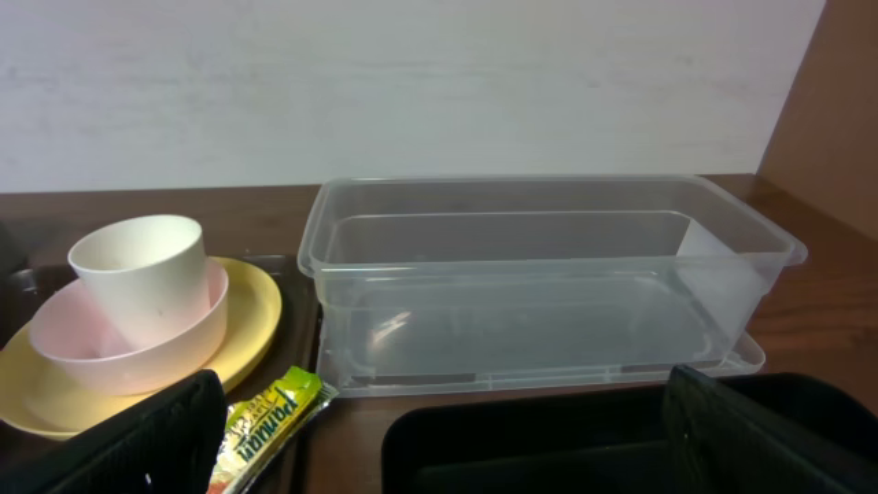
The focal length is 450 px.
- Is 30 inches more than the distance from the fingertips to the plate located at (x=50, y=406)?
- Yes.
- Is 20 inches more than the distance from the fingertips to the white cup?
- Yes.
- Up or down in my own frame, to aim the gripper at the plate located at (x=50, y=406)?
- Down.
